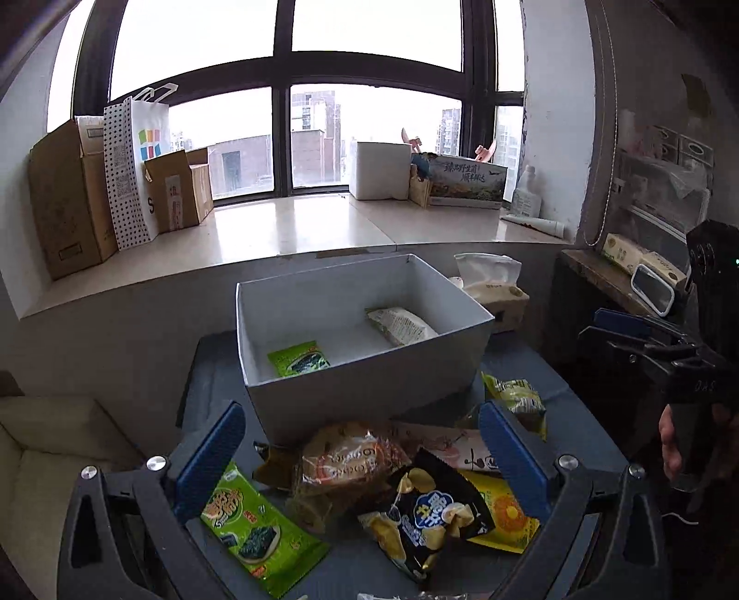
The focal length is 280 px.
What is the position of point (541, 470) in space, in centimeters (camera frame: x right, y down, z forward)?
(5.2, 4.4, 6.3)

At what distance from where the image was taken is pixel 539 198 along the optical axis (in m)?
0.681

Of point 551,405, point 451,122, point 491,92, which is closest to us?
point 551,405

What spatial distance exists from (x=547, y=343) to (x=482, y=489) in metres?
0.768

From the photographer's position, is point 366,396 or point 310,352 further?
point 310,352

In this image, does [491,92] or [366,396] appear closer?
[366,396]

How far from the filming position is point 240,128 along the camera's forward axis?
2.336 ft

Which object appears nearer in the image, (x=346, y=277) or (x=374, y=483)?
(x=374, y=483)

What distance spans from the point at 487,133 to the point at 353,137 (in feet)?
1.722

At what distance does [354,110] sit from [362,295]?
0.755m

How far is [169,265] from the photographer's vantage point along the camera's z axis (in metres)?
0.421

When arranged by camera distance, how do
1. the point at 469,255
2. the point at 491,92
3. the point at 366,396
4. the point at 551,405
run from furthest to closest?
1. the point at 491,92
2. the point at 469,255
3. the point at 551,405
4. the point at 366,396

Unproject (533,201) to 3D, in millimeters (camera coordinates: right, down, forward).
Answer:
(501, -354, 682)

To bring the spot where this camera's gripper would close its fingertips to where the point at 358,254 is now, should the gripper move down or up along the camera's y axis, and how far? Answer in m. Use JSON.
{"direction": "up", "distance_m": 0.146}

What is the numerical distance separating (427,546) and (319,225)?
569 millimetres

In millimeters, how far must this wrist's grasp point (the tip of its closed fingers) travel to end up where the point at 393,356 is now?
147

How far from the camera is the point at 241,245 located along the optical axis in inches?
18.89

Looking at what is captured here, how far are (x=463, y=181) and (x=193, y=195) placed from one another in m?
0.760

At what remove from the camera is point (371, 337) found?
0.463 m

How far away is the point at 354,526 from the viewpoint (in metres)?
0.228

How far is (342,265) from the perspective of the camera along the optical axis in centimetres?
42.8

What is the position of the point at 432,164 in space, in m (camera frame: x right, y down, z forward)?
(0.190, -0.438, 0.696)

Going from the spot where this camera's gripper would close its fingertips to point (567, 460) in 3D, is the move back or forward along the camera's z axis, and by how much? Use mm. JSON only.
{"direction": "back", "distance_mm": 68}

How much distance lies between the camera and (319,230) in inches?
21.42

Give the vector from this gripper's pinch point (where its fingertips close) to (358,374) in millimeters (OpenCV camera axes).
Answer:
(-6, 17, 138)

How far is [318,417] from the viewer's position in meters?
0.281

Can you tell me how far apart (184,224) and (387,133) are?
2.454ft
